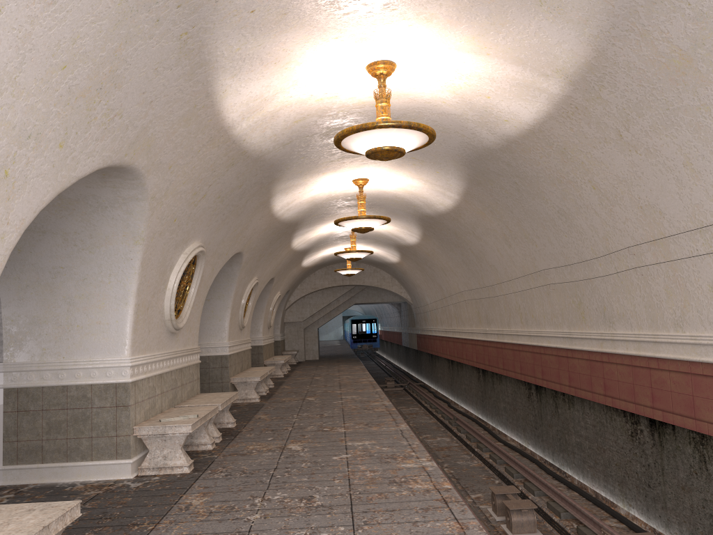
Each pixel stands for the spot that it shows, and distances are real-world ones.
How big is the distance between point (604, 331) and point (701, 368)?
2.02 m

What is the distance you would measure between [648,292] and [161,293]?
5.52m

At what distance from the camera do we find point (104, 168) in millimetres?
5041

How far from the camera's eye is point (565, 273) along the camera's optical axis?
8.73 meters

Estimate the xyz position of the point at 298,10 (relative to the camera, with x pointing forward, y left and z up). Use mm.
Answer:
(4745, 447, 1977)

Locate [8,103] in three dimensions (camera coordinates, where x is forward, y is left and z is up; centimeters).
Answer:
(332, 187, 88)

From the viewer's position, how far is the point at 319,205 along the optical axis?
490 inches

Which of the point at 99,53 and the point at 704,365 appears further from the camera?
the point at 704,365

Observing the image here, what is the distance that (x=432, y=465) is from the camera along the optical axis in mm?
6287

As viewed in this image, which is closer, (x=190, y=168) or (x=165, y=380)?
(x=190, y=168)

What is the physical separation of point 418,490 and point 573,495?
13.7 ft

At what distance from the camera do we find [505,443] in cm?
1201

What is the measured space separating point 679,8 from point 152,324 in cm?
599

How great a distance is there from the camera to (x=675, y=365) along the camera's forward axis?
6277 millimetres

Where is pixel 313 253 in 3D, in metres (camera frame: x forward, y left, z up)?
(19.32, 1.34, 0.45)

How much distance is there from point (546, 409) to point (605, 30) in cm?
729

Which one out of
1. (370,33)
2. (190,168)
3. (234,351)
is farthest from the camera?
(234,351)

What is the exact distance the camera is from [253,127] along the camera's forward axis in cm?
663

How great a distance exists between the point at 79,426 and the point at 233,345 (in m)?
6.57

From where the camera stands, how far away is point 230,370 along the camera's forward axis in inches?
495

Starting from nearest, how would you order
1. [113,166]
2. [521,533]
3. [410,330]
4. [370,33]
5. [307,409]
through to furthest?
[113,166]
[370,33]
[521,533]
[307,409]
[410,330]

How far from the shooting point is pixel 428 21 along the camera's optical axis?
5246mm

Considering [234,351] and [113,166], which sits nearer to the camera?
[113,166]
